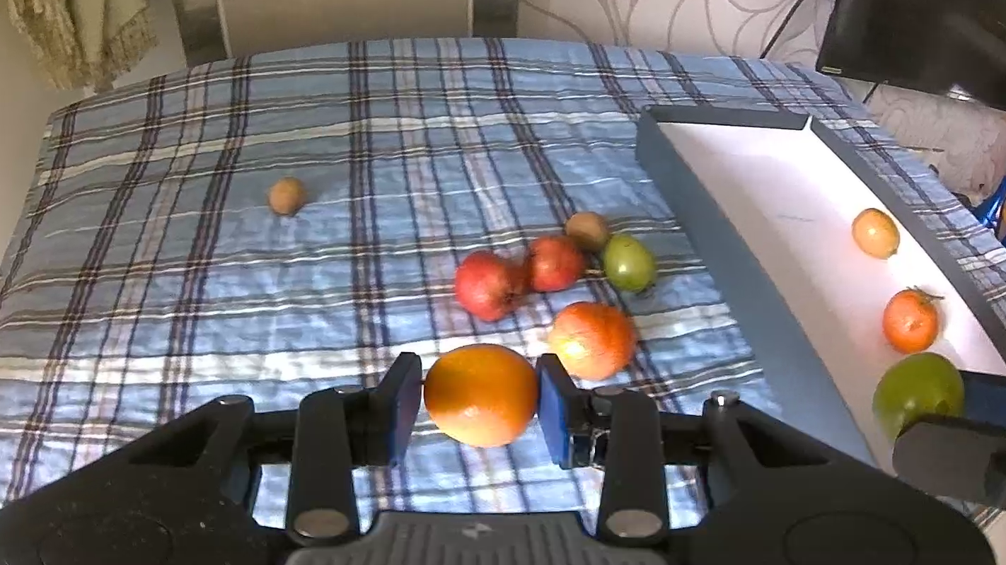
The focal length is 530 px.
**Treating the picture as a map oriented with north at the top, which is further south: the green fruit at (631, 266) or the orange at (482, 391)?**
The orange

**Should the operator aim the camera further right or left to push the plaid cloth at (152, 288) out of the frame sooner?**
Right

